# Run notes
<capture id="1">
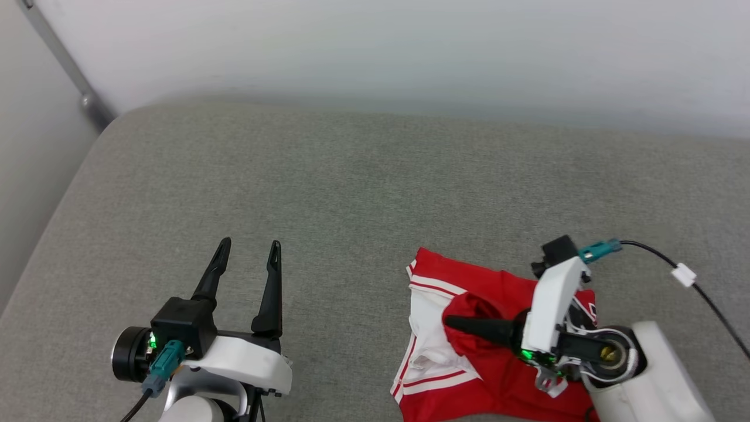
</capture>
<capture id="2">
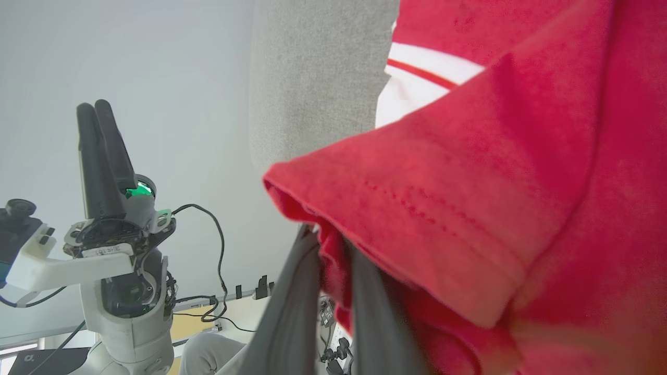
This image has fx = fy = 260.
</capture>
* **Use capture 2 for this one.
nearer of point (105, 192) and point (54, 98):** point (105, 192)
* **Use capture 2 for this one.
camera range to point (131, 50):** 0.614 m
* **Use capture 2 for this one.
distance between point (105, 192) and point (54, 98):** 0.580 m
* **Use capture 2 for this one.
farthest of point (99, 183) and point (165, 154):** point (165, 154)
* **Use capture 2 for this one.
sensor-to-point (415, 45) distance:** 0.137 m
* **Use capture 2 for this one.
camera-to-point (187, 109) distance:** 0.677 m
